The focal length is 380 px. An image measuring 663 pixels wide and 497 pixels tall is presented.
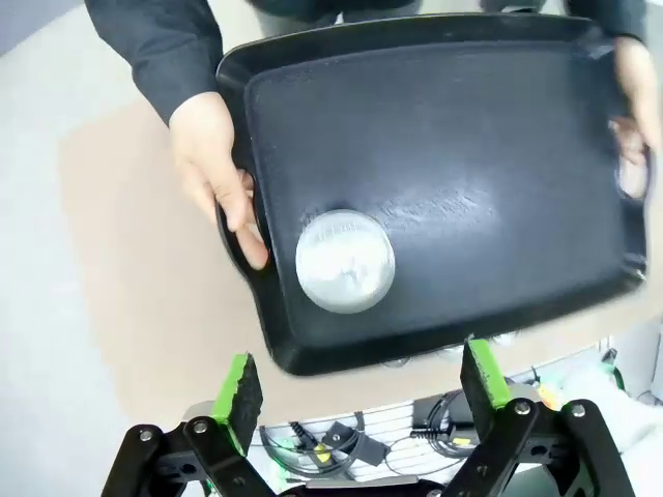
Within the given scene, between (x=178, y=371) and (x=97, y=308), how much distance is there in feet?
0.639

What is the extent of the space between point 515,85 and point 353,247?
22.5 centimetres

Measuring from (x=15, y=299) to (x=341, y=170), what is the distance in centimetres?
184.3

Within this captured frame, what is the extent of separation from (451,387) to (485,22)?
0.556 meters

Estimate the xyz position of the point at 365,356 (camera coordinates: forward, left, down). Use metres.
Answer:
(0.337, -0.031, 0.095)

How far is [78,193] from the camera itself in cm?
57.1

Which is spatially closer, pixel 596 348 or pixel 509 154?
pixel 509 154

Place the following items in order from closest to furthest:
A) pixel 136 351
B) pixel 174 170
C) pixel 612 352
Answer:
1. pixel 174 170
2. pixel 136 351
3. pixel 612 352

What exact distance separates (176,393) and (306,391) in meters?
0.243

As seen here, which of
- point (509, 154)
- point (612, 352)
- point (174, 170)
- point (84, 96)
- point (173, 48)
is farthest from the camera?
point (84, 96)

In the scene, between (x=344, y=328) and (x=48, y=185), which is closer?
(x=344, y=328)

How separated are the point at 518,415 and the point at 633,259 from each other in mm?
378

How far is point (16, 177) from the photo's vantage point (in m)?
1.246

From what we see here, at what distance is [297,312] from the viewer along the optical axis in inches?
13.84

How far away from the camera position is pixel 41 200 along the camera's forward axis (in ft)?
4.124

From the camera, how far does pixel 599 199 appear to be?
1.069 ft

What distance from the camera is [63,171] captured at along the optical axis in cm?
56.6

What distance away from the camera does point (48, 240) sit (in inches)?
50.39

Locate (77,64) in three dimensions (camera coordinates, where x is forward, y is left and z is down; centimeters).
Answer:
(118.7, 107.8, -80.1)

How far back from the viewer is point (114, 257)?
585 millimetres

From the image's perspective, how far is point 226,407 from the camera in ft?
0.363

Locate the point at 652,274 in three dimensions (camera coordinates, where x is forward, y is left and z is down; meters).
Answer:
(0.571, -0.663, 0.044)

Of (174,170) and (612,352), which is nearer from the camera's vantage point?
(174,170)
